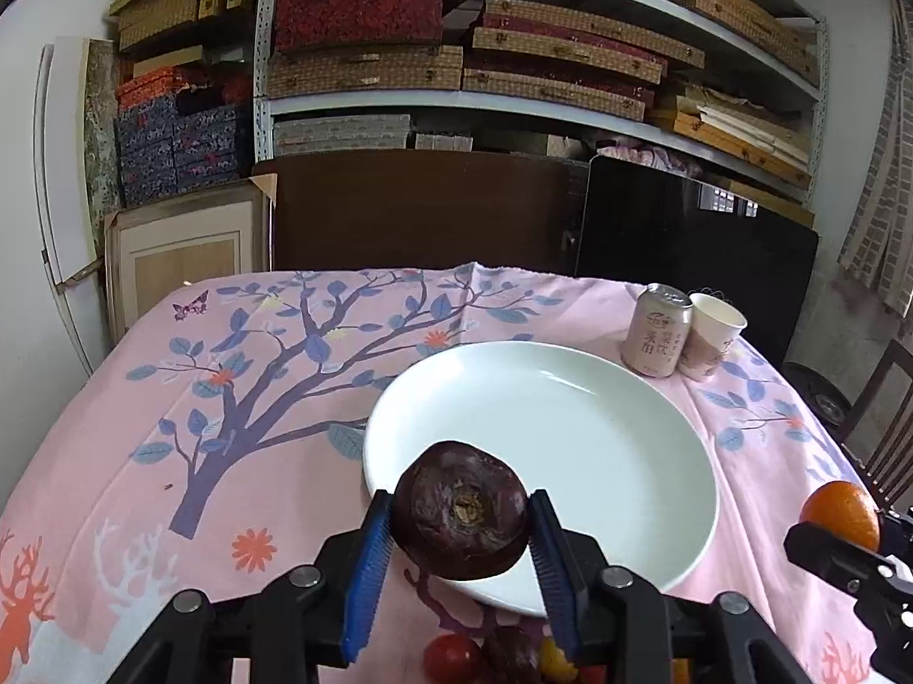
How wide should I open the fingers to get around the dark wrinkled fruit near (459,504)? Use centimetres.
Around 3.8 centimetres, I'd say.
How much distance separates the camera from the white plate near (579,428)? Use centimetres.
That's 32.8 centimetres.
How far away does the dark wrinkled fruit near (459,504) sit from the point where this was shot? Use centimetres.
11.1 centimetres from the camera.
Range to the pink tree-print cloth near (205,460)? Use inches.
The pink tree-print cloth near (205,460) sits about 10.7 inches away.
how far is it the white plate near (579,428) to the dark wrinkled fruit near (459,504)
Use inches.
Around 9.4 inches.
